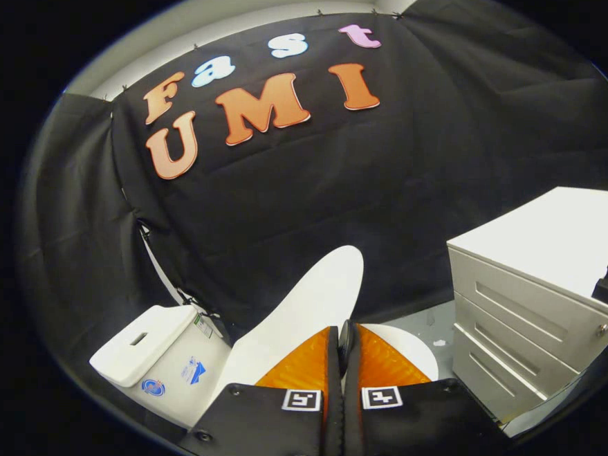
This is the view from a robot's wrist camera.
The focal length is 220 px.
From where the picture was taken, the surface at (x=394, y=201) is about 94.1 cm away.
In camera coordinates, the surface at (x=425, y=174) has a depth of 89.5 cm.
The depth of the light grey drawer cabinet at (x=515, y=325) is 20.1 cm.
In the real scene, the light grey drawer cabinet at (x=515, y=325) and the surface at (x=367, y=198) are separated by 82.3 cm, point to point.
